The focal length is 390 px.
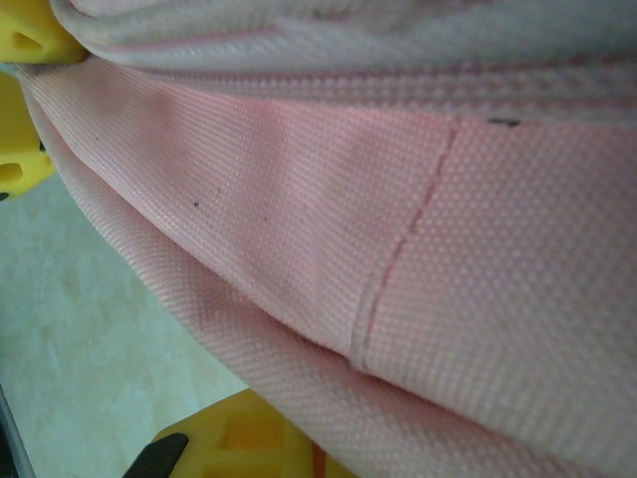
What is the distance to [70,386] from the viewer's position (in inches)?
8.80

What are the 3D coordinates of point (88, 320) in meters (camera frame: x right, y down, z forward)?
(-0.135, 0.047, 0.224)

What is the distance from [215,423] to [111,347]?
172 mm

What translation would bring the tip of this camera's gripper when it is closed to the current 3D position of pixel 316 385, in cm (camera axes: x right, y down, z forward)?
(-0.2, -1.5, -3.8)

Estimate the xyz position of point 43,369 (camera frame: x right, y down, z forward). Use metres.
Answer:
(-0.174, 0.082, 0.241)

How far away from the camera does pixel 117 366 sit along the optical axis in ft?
0.670

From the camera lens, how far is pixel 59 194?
264 millimetres

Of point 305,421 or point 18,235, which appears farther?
point 18,235

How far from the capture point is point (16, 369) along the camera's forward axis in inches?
10.16

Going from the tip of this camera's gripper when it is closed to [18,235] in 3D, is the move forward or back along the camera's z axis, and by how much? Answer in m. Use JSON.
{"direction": "forward", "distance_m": 0.194}

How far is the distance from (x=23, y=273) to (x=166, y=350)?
164 millimetres

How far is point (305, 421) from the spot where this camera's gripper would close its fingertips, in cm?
3.8

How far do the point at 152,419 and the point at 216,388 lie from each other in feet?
0.148

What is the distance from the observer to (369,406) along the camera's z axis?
0.171 ft

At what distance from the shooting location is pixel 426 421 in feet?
0.163

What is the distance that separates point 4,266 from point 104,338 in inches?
5.79

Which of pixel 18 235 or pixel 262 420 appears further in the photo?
pixel 18 235

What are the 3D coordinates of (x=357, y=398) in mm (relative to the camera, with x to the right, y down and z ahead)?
(5, 22, 53)

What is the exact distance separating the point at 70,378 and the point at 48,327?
0.140 ft

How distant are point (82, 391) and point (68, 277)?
7.1 centimetres

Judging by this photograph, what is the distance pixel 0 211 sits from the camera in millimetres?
310

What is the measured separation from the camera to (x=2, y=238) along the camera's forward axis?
0.993 feet

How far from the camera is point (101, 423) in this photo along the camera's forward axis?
0.671ft
